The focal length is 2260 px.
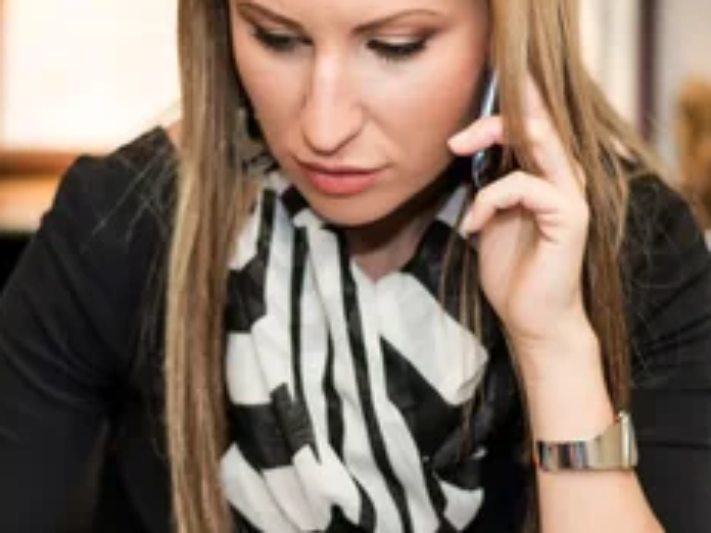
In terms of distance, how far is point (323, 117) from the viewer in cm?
133

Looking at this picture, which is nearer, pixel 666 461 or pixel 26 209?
pixel 666 461

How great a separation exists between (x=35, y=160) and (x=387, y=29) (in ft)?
4.93

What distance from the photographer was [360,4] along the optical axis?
4.36 ft

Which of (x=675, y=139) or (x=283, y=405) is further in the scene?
(x=675, y=139)

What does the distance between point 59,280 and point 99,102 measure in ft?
4.21

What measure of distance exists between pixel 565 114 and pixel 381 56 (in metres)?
0.13

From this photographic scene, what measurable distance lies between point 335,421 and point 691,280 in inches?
10.1

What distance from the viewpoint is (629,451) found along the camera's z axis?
135cm

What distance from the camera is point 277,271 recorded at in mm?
1562

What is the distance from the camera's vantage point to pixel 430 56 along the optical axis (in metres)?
1.36

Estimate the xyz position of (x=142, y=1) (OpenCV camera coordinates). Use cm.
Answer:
(-26, -33, 279)

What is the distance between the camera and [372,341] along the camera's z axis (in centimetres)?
155

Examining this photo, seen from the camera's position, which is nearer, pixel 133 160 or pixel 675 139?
pixel 133 160

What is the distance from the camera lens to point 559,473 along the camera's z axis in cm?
134

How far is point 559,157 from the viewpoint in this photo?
1.39m

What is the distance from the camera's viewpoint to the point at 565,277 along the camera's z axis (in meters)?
1.37

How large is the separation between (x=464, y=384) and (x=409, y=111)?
237 mm

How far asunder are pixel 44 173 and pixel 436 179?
4.40 ft

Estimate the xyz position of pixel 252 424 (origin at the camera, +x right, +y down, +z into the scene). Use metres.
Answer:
(-0.07, 0.11, 1.53)

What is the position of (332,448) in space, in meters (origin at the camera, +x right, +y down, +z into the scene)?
(-0.02, 0.12, 1.52)
